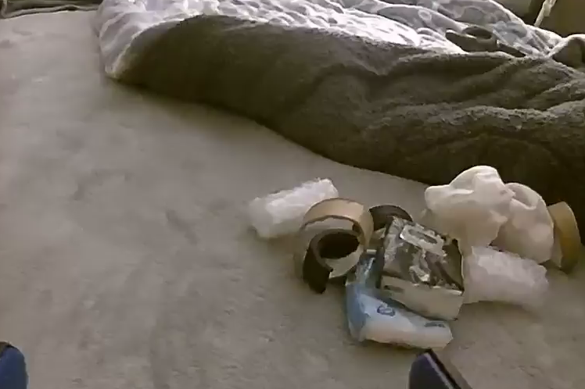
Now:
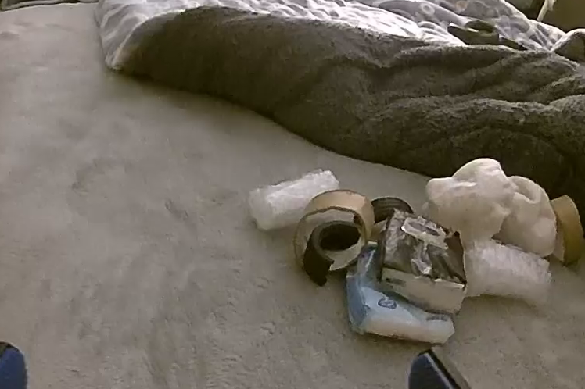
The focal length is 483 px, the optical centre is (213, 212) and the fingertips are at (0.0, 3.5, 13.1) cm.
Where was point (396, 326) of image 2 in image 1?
[394, 333]
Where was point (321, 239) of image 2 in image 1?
[320, 247]
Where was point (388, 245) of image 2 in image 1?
[387, 253]
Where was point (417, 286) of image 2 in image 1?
[416, 293]
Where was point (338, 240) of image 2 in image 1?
[337, 248]
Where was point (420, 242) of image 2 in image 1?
[418, 249]
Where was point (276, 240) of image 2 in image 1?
[275, 248]
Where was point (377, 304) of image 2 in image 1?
[376, 311]
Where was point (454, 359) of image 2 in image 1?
[453, 362]
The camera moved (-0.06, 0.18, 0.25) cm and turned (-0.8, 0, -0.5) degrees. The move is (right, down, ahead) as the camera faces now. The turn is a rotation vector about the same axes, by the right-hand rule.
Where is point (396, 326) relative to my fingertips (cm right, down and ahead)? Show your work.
In image 1: (394, 333)
Lens distortion: too large to triangulate
Depth ≈ 23.9 cm
Right of the camera ≈ 9.8 cm
Down from the camera ≈ 6.1 cm
From the fingertips = (right, down, depth) - fingertips = (9.8, 6.1, 23.9) - (0.0, 3.5, 13.1) = (9.8, 2.6, 10.8) cm
Between the fingers? no
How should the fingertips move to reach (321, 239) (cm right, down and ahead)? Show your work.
In image 1: (320, 247)
Lens distortion: small
Corrected for the turn = (320, 247) rotated by (0.8, 0, 0.5) degrees = (320, 241)
Shift in y = 241 - 239 = 2 px, too small to triangulate
Depth ≈ 28.2 cm
Right of the camera = (x - centre x) · depth / focal length = (321 - 213) · 28.2 / 483 = 6.3 cm
Down from the camera = (y - centre y) · depth / focal length = (239 - 212) · 28.2 / 483 = 1.6 cm
From the fingertips = (right, down, depth) - fingertips = (6.3, 1.6, 28.2) - (0.0, 3.5, 13.1) = (6.3, -1.9, 15.1) cm
Between the fingers? no
